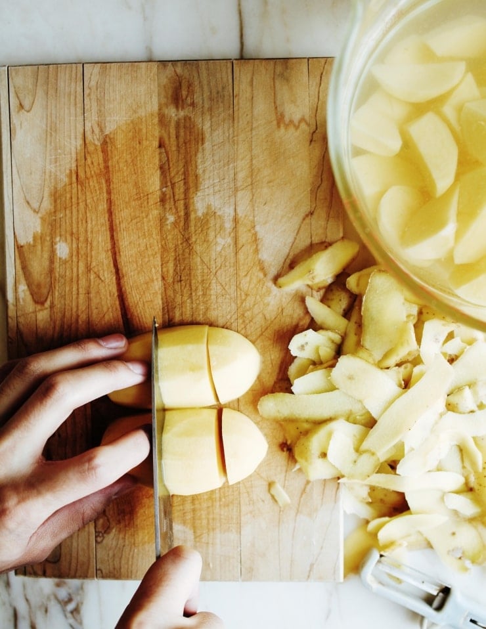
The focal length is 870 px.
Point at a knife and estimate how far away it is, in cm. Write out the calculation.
Position in the image: (157, 457)
Endpoints: (154, 317), (163, 553)
Size in pixels = √((163 − 154)² + (553 − 317)²) = 236 px
Real size ≈ 14.6 cm
Depth = focal length × real size / size in pixels = 870 × 14.6 / 236 = 53.8 cm
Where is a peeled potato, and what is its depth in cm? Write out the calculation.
Position in the image: (198, 448)
Endpoints: (101, 442), (266, 449)
Size in pixels = √((266 − 101)² + (449 − 442)²) = 165 px
Real size ≈ 10.3 cm
Depth = focal length × real size / size in pixels = 870 × 10.3 / 165 = 54.3 cm
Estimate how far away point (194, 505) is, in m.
0.565
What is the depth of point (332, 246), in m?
0.544
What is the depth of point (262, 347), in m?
0.558
